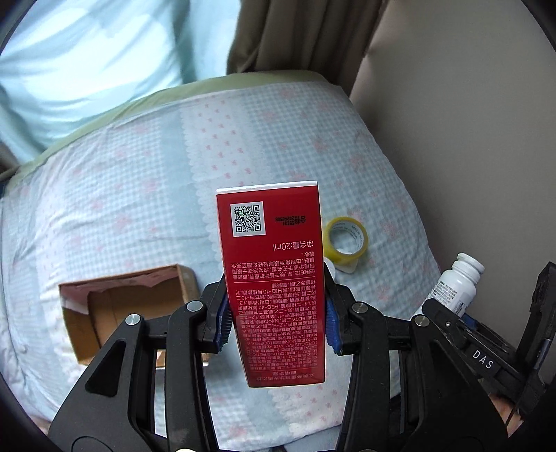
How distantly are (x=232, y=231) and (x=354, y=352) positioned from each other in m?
0.068

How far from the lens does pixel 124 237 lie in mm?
412

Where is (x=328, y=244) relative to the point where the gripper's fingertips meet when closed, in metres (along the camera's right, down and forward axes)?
(0.104, 0.026, 0.296)

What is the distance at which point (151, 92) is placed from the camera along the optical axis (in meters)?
0.690

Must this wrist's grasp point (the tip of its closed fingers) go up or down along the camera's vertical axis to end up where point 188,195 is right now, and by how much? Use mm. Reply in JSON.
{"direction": "up", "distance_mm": 79}

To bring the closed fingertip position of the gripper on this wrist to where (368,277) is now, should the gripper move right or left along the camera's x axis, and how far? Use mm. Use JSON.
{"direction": "right", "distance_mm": 208}

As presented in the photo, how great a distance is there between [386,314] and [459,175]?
452mm

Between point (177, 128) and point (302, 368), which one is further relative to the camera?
point (177, 128)

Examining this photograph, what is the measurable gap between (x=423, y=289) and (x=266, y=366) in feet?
1.762

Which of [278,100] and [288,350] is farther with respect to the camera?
[278,100]

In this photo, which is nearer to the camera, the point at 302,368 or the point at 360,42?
the point at 302,368

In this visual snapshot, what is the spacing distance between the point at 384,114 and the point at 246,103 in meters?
0.514

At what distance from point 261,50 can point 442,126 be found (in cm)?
60.9

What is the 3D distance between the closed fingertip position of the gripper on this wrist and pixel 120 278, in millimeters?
364

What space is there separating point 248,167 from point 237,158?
3.8 centimetres

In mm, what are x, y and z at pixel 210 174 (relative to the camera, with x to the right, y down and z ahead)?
(-165, -99, 497)

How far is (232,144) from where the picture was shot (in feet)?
1.727

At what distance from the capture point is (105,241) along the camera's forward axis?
0.396 m

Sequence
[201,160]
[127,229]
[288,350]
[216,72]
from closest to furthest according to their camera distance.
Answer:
[288,350]
[127,229]
[201,160]
[216,72]

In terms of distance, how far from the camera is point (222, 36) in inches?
22.57

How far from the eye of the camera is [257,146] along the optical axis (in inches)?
20.91

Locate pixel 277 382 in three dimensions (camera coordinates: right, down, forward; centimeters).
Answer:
(0.0, 8.9, 8.7)

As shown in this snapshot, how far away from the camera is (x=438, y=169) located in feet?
1.741

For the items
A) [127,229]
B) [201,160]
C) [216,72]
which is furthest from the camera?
[216,72]

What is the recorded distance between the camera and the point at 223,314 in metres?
0.079

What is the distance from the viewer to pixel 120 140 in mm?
487

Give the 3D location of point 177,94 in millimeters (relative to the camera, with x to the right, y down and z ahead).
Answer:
(-329, -393, 562)
